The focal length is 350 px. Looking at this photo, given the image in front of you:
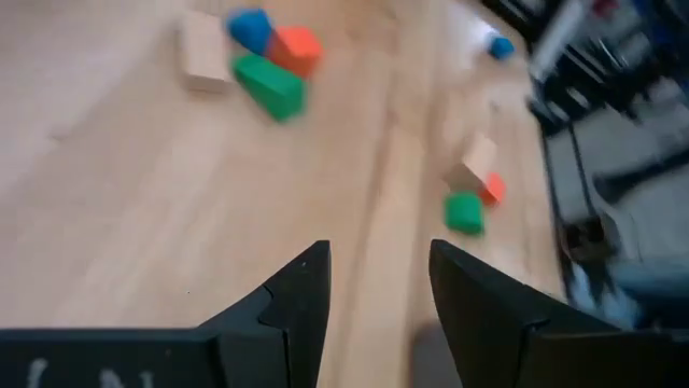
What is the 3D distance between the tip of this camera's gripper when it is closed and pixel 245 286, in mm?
115

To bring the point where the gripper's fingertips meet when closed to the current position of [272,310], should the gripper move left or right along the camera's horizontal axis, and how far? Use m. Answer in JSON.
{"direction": "left", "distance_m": 0.023}

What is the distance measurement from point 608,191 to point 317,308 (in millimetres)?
2947

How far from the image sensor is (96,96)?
0.660 ft

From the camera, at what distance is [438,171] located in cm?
32.5

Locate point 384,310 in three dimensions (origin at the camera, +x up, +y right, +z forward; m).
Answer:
(-0.076, 0.025, 0.234)

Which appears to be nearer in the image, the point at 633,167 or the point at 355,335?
the point at 355,335

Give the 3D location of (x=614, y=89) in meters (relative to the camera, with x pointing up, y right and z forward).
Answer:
(0.201, 0.500, 0.647)

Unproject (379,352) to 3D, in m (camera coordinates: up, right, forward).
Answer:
(-0.098, 0.020, 0.219)

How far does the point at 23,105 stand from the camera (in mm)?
181

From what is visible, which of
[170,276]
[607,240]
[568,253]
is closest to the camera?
[170,276]

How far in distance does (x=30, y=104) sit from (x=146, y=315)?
0.13 metres

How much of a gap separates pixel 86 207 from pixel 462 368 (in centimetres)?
18.8

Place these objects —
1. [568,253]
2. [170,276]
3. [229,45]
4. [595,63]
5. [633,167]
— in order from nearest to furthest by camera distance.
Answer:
1. [170,276]
2. [229,45]
3. [568,253]
4. [595,63]
5. [633,167]

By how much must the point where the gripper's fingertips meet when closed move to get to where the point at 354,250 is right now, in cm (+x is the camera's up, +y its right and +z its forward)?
(-1.8, -0.5, 13.3)

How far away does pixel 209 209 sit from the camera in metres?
0.21

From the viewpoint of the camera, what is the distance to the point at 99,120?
196 millimetres

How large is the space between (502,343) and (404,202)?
0.22 meters

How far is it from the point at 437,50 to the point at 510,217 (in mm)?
220

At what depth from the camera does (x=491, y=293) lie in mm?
69

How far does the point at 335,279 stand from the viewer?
226 millimetres

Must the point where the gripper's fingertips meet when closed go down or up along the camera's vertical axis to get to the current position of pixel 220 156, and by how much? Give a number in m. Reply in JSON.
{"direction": "up", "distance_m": 0.045}

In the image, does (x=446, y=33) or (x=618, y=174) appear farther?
(x=618, y=174)

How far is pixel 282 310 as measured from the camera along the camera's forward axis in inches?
2.46

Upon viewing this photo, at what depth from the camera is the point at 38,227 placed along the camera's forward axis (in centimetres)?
16.2

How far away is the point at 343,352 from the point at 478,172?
0.619 feet

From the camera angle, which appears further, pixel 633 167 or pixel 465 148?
pixel 633 167
